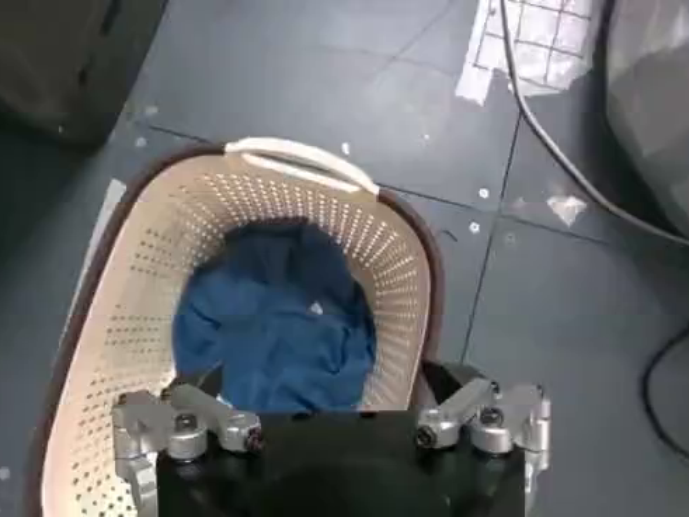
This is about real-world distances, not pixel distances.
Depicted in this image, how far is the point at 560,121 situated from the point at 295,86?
0.26m

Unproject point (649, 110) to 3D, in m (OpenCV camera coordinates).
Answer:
(0.256, -0.125, 0.413)

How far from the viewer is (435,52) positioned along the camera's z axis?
466mm

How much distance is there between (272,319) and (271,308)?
0.035ft

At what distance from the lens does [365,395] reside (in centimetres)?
43.1

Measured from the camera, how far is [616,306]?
45.7 centimetres

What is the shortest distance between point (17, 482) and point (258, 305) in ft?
1.02

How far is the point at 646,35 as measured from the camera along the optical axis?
1.344 feet

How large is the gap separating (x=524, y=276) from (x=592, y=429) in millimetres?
155

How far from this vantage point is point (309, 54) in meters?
0.47

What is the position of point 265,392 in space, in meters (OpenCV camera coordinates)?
(-0.075, 0.127, 0.434)

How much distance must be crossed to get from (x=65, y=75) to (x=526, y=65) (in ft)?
1.40

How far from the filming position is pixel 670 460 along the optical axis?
45.1 centimetres

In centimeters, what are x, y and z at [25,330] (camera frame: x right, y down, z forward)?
(-32.9, 7.5, 44.8)

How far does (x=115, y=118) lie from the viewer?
1.494ft

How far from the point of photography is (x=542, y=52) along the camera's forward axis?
46.7cm

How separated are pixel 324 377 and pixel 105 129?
33.0cm

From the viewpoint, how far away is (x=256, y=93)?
1.516ft
